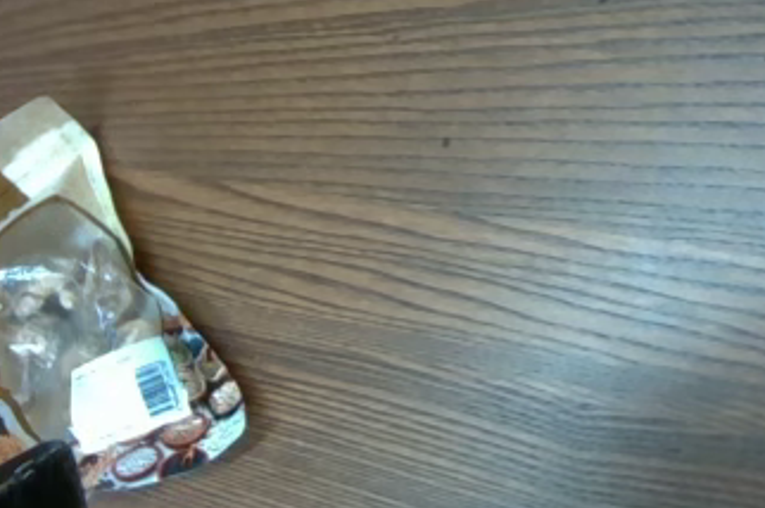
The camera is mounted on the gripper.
The white barcode label near (x=129, y=399) is approximately 5 centimeters in width.
